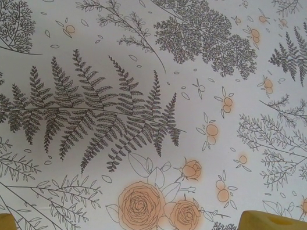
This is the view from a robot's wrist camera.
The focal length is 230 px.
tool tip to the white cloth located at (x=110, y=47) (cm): 16
